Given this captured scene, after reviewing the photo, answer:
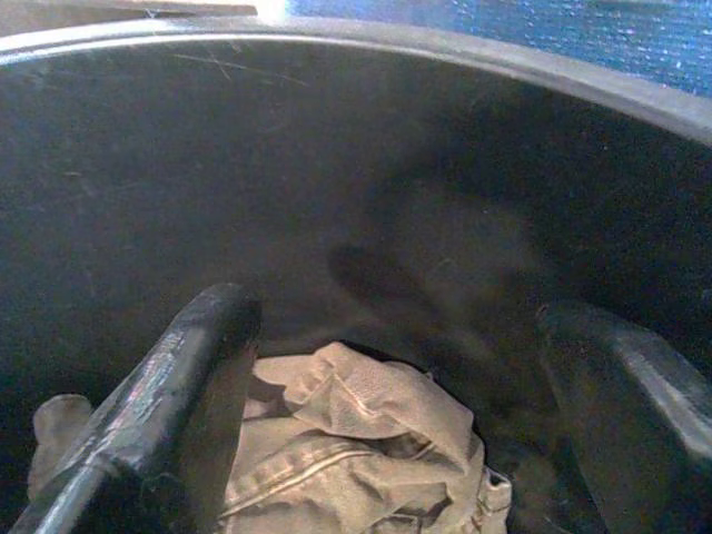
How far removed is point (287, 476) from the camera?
188 mm

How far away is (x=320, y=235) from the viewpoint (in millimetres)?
163

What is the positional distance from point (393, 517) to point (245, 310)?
14.5 centimetres

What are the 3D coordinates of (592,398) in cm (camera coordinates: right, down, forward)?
(4.1, 2.3, 8.0)

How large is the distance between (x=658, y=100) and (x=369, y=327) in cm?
14.1

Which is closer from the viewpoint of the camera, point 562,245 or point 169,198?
point 562,245

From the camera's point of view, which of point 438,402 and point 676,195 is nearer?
point 676,195

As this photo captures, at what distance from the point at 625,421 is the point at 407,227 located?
0.09m

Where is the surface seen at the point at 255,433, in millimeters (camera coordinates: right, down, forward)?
(-46, 73, 199)

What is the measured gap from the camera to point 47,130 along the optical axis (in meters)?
0.13

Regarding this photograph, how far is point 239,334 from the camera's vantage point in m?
0.08

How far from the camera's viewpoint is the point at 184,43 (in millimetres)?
114

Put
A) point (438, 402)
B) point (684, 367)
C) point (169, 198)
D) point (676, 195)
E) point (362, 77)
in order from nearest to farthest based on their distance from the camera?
1. point (684, 367)
2. point (676, 195)
3. point (362, 77)
4. point (169, 198)
5. point (438, 402)

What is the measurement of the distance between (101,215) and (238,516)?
130 mm

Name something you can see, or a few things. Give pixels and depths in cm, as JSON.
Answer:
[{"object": "crumpled beige garment", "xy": [356, 446], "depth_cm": 19.1}]

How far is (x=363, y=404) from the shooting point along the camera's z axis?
19.2 cm

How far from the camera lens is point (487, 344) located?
16.8cm

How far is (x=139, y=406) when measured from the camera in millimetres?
60
